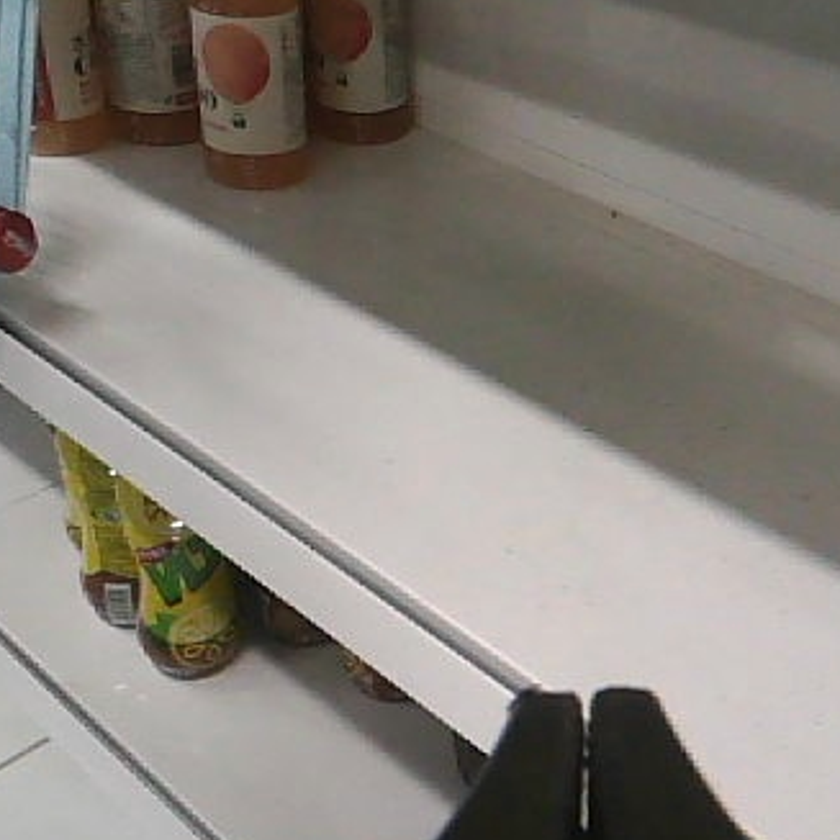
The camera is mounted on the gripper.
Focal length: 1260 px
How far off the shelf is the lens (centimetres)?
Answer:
about 33 cm
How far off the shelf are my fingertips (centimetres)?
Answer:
about 24 cm
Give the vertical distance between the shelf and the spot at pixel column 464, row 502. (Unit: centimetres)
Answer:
about 0 cm
